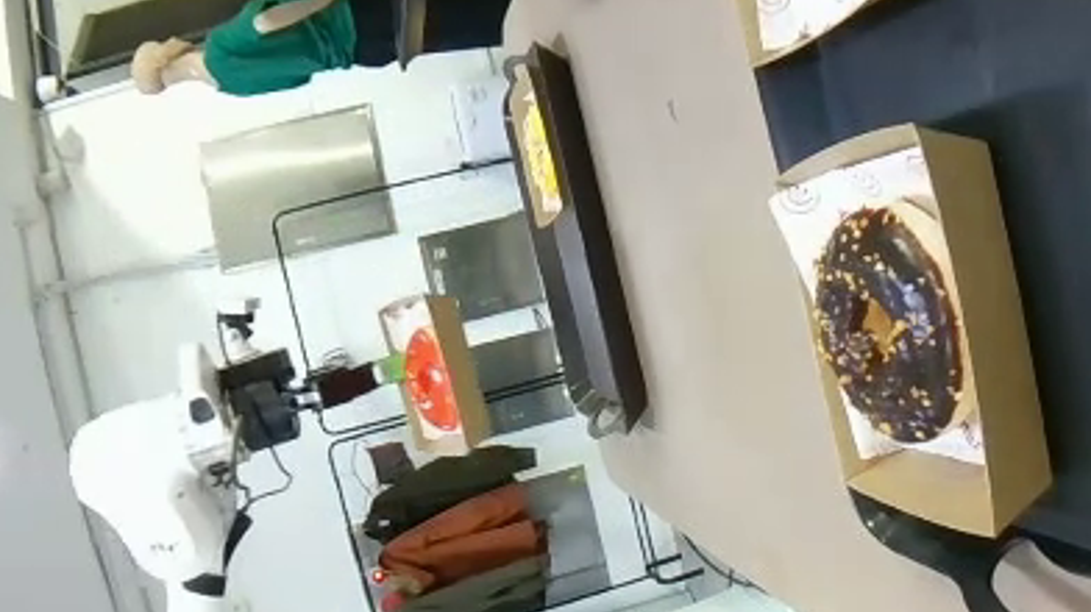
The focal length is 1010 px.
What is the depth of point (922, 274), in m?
0.344
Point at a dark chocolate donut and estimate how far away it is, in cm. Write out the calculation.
Location: (886, 315)
Endpoints: (838, 225), (942, 432)
Size in the image = sqrt((942 - 838)**2 + (432 - 225)**2) = 232 px
Actual size ~ 9.1 cm
Distance from the camera = focal length * actual size / size in the image = 1010 * 9.1 / 232 = 39.6 cm
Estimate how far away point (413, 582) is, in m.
4.108
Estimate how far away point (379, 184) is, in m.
4.183
